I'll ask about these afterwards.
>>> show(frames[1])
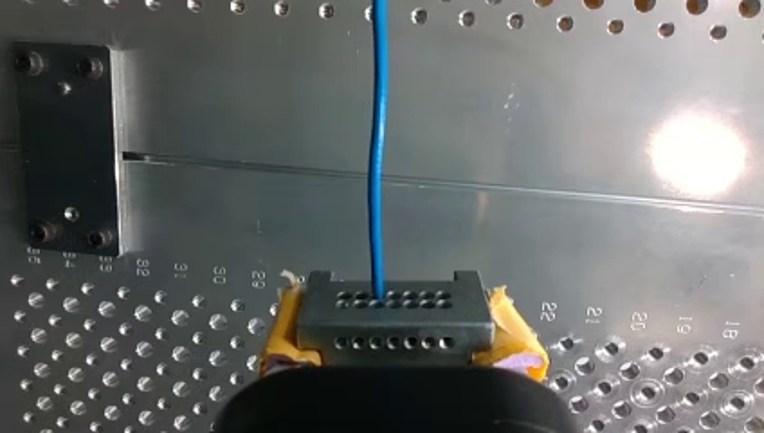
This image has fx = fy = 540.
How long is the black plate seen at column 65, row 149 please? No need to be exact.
0.10 m
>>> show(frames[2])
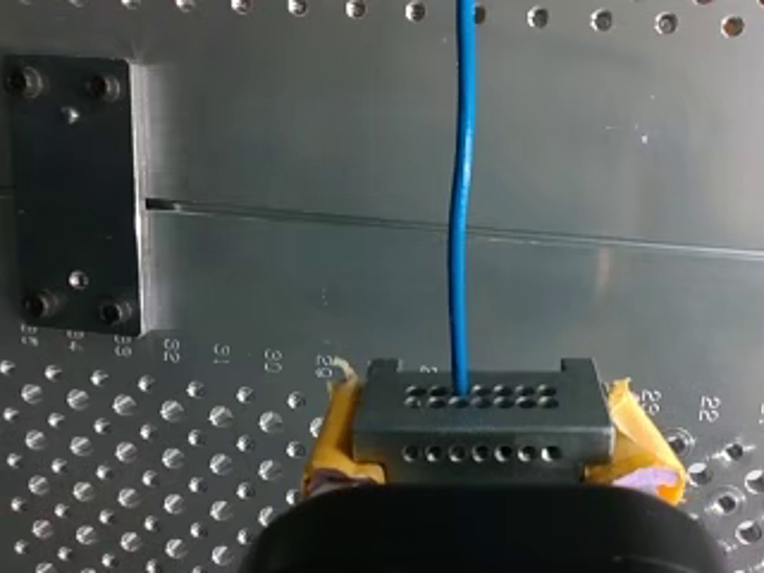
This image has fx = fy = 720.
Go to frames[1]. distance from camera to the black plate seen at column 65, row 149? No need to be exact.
0.26 m
